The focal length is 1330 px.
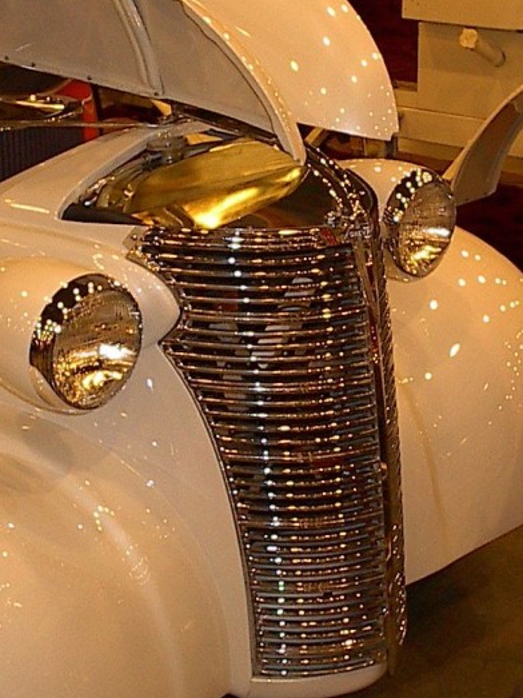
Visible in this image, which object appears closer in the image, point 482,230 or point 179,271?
point 179,271

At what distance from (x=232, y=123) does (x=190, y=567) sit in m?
0.96

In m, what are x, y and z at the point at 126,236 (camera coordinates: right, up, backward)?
(-0.24, 0.20, -2.34)

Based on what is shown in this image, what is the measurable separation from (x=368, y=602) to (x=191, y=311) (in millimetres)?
632

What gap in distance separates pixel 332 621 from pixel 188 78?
41.7 inches

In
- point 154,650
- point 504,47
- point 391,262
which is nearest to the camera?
point 154,650

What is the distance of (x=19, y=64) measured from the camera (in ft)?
9.13

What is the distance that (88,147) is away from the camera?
8.81 feet

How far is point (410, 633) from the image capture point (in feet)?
10.2

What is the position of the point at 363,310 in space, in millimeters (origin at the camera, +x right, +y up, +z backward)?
(183, 70, -2411)

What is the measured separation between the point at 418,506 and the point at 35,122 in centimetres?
112

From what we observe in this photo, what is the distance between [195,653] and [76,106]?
1.27 meters

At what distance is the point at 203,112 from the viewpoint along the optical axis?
2.89 m

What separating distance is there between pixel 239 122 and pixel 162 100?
0.18 m

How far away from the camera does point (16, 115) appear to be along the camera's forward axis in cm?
286

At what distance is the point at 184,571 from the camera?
7.58 feet

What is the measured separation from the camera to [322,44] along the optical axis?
101 inches

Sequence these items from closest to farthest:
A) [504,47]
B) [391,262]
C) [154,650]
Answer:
[154,650] < [391,262] < [504,47]

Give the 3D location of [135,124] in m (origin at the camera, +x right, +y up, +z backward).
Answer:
(-0.27, 0.48, -2.83)

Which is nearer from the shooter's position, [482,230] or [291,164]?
[291,164]

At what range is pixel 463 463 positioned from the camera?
2767mm

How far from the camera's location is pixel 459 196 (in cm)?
478
